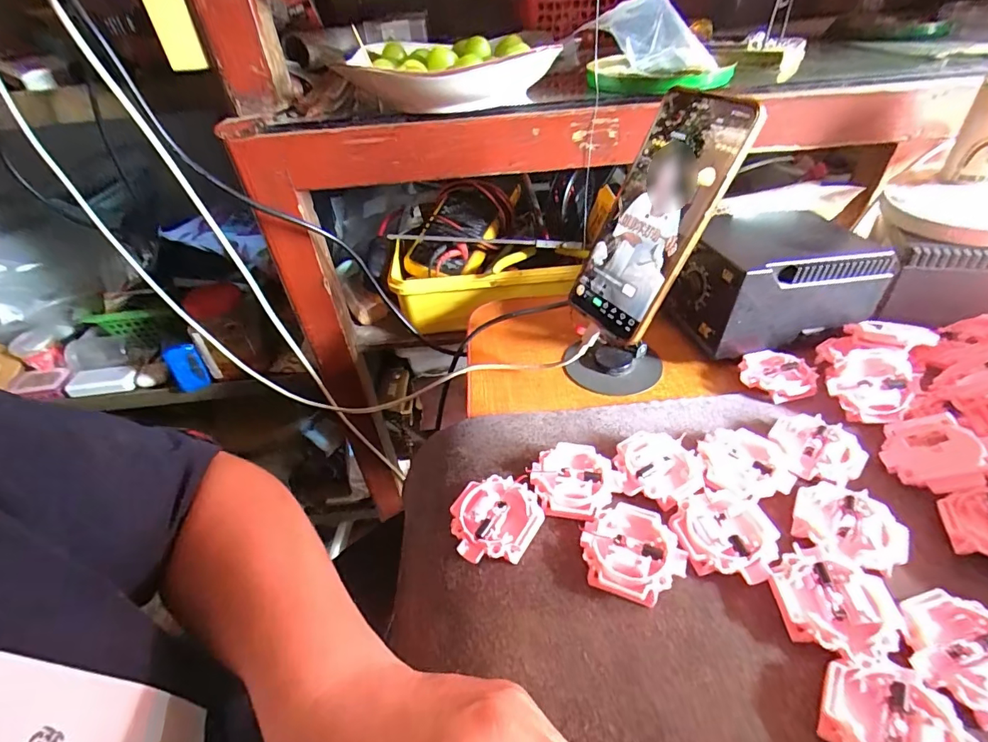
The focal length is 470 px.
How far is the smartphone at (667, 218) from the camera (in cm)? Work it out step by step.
Edges: (735, 97), (604, 338)
True size across the view ≈ 19.4 cm
Size in the image = sqrt((735 - 604)^2 + (338 - 97)^2) = 274 px
Distance from the camera = focal length * true size / size in the image = 470 * 19.4 / 274 = 33.3 cm
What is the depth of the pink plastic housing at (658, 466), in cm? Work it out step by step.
Edges: (614, 465), (703, 465)
True size across the view ≈ 5.9 cm
Size in the image = 703 - 614 = 89 px
Distance from the camera = focal length * true size / size in the image = 470 * 5.9 / 89 = 31.2 cm
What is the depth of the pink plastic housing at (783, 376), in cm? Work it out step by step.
Edges: (738, 369), (817, 384)
True size across the view ≈ 6.4 cm
Size in the image = sqrt((817 - 738)^2 + (384 - 369)^2) = 80 px
Distance from the camera = focal length * true size / size in the image = 470 * 6.4 / 80 = 37.6 cm
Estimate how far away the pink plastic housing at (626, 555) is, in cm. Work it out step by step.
Edges: (581, 555), (686, 555)
True size across the view ≈ 5.9 cm
Size in the image = 686 - 581 = 105 px
Distance from the camera = focal length * true size / size in the image = 470 * 5.9 / 105 = 26.4 cm
